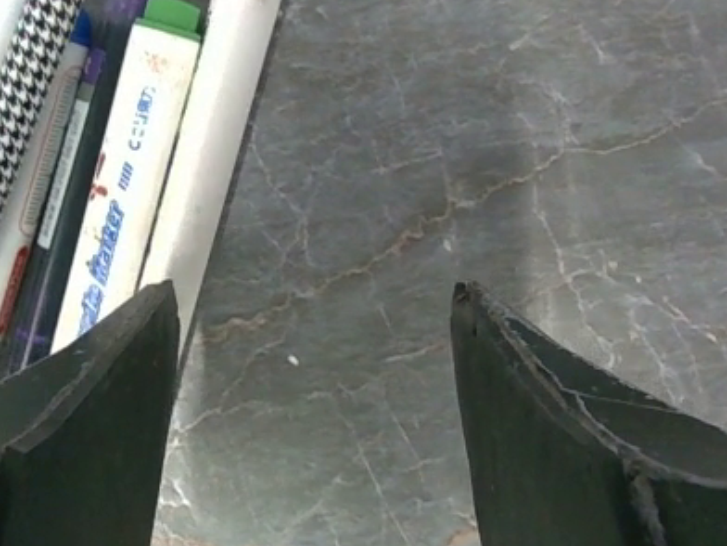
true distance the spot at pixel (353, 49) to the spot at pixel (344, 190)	0.03 m.
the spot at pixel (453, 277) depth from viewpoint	0.16 m.
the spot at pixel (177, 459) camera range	0.17 m.
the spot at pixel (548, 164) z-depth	0.16 m.
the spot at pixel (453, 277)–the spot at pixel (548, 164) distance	0.03 m.
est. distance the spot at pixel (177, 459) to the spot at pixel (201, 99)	0.08 m.
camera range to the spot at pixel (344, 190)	0.16 m.
